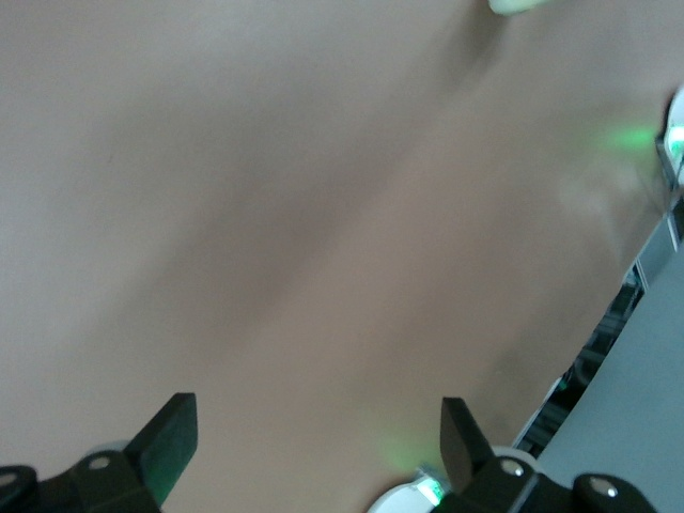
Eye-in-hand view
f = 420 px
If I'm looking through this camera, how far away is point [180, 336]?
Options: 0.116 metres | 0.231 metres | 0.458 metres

0.458 metres

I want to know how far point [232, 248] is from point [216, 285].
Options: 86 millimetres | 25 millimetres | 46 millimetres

46 millimetres

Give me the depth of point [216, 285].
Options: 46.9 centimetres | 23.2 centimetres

46.9 centimetres

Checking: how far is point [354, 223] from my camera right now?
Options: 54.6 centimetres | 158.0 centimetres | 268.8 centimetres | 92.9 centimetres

54.6 centimetres

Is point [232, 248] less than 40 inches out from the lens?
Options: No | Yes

Yes

